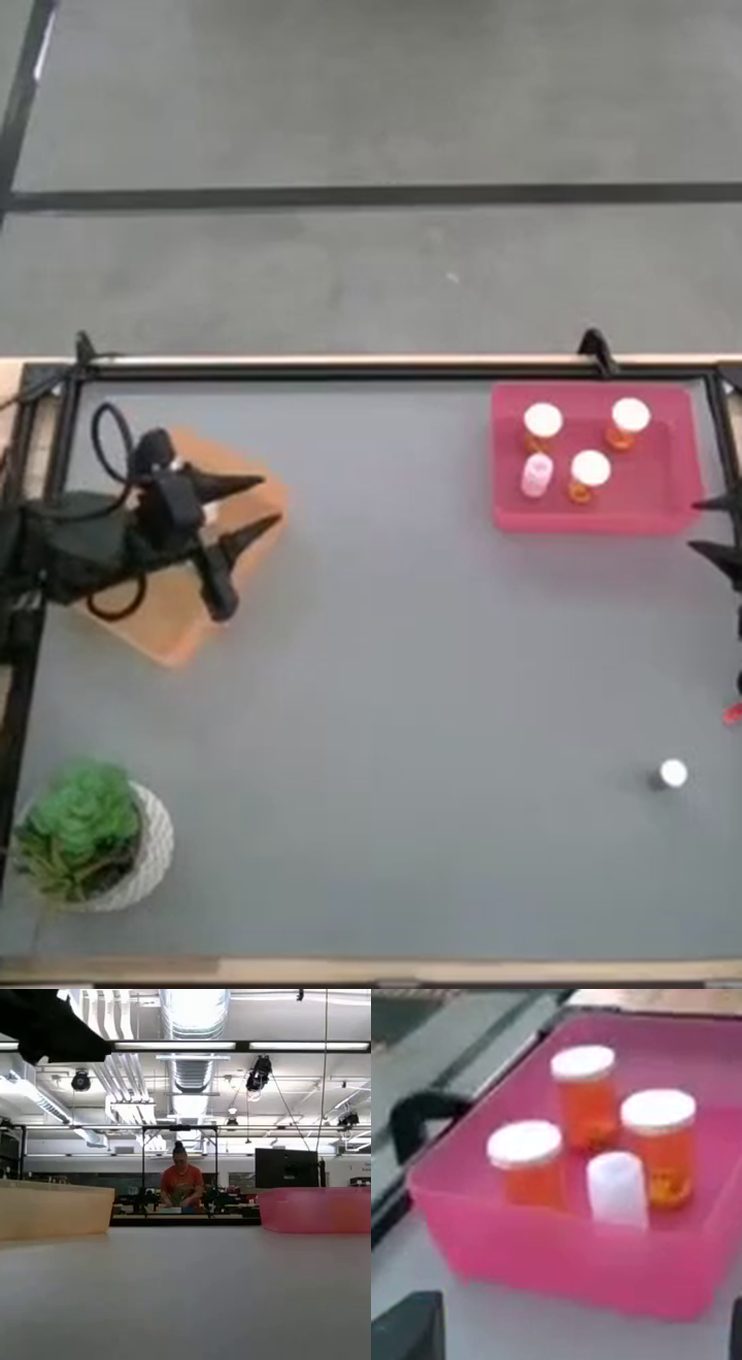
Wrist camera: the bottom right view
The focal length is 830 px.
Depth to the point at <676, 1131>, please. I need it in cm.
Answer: about 50.5 cm
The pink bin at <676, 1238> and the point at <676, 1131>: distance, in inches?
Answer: about 4.3 in
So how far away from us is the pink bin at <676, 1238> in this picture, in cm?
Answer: about 41.5 cm
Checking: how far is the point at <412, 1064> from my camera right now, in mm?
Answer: about 2727 mm
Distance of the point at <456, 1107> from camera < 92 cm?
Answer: yes
